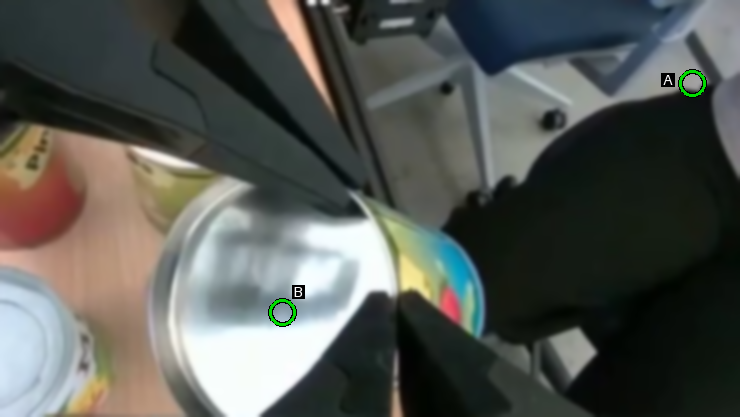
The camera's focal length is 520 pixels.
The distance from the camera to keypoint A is 1736 mm.
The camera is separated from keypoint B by 132 mm.
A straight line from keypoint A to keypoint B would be 1974 mm long.
